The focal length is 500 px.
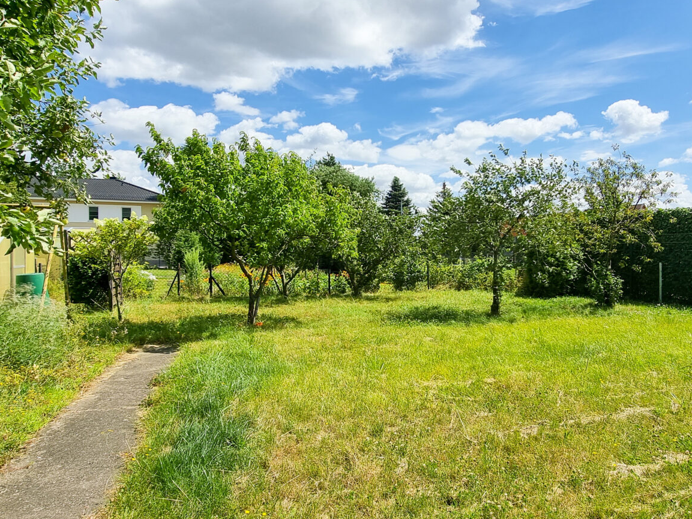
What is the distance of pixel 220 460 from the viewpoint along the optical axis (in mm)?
4485

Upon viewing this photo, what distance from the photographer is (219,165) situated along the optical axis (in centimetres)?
1106

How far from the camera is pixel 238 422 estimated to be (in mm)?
5304

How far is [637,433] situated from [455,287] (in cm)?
1584

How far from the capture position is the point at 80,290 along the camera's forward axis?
46.3ft

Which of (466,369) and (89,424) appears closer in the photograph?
(89,424)

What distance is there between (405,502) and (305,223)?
8073 millimetres

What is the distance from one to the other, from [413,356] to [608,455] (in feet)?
12.9

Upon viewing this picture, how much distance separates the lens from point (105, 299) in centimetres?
1414

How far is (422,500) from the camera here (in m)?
3.80

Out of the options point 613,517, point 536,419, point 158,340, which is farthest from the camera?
point 158,340

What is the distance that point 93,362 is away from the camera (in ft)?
26.4

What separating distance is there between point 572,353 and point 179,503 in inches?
241

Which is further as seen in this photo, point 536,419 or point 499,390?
point 499,390

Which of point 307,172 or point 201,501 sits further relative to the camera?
point 307,172

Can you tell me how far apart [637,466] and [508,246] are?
9.12 m

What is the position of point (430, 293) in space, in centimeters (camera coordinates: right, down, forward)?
(317, 123, 1822)

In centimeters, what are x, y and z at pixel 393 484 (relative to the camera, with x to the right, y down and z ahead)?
(40, 180, 407)

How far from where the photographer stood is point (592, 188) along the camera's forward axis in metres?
14.1

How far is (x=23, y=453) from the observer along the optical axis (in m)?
5.03

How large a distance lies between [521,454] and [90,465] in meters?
3.79

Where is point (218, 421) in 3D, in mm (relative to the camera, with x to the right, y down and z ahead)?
(-1222, 1589, 5198)

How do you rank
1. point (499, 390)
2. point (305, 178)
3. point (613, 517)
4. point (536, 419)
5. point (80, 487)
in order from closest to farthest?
1. point (613, 517)
2. point (80, 487)
3. point (536, 419)
4. point (499, 390)
5. point (305, 178)
